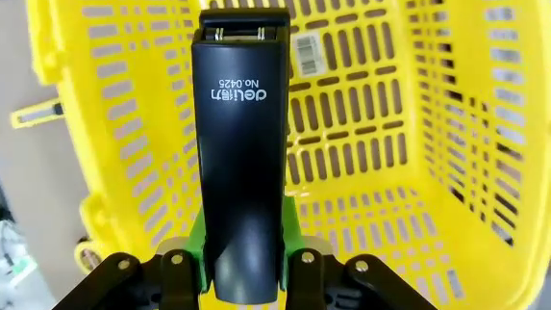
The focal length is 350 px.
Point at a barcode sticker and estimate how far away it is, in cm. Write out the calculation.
Pixel: (308, 47)
Endpoints: (305, 34), (314, 76)
Size in pixels = √((314 - 305)² + (76 - 34)²) = 43 px
Physical size ≈ 3.9 cm
Distance = focal length × physical size / size in pixels = 350 × 3.9 / 43 = 31.7 cm
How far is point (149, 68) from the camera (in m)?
0.233
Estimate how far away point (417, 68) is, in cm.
28.6
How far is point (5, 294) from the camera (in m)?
0.534
